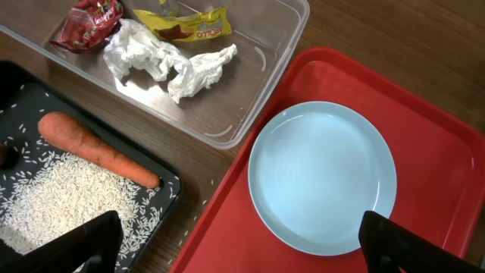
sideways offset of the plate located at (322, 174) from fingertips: right 103 mm
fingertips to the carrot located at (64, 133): 273 mm
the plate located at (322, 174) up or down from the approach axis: down
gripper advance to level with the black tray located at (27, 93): 236 mm
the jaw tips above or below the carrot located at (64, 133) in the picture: below
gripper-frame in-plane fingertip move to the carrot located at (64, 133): left 201 mm, down 45 mm
